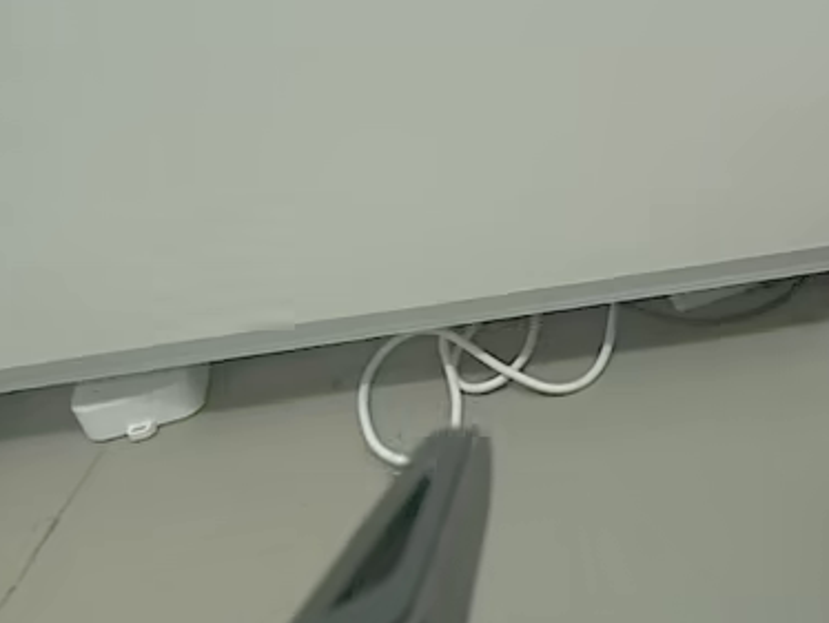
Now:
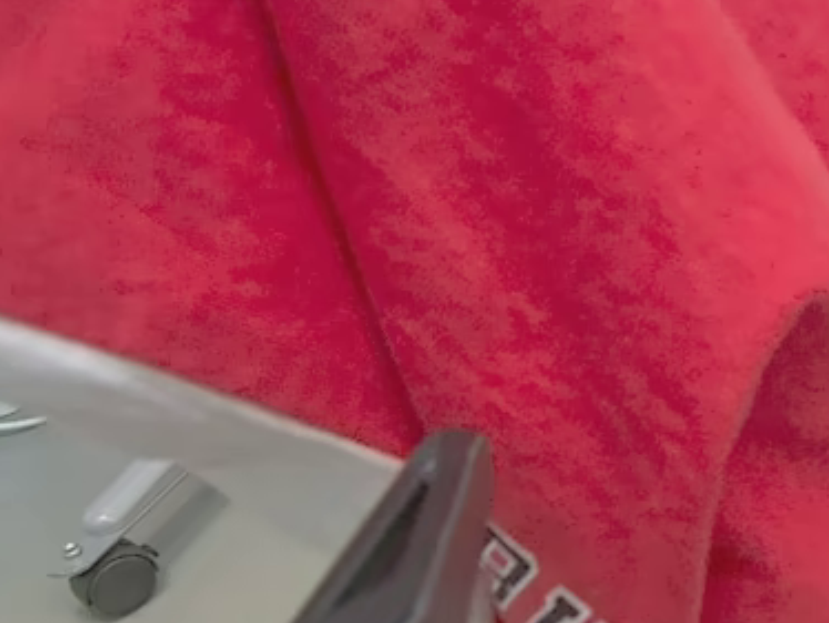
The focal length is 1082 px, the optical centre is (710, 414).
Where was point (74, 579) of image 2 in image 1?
out of view
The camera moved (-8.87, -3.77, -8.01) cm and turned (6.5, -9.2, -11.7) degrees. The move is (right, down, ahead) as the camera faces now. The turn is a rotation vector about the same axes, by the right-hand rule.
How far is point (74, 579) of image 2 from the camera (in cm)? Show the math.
Same point in image 1: out of view, so can't triangulate
Depth ≈ 84.3 cm
